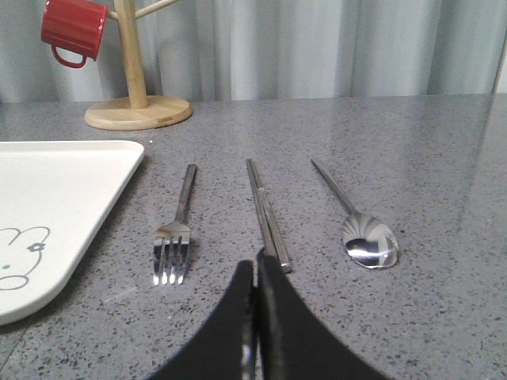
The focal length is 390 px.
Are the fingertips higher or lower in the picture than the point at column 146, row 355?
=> In the picture, the fingertips appear higher than the point at column 146, row 355.
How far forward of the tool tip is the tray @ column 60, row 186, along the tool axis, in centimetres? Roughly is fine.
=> Approximately 24 cm.
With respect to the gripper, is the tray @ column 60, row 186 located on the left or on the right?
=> Easy: left.
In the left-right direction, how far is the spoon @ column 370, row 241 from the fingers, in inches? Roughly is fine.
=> Best guess: 3 in to the right.
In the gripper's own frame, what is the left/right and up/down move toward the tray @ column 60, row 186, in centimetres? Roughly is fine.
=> You'd move 18 cm to the left and 6 cm down.
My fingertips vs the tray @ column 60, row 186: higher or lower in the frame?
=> The fingertips are lower in the frame.
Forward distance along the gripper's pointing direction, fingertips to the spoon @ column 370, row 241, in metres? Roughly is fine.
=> About 0.14 m, forward only.
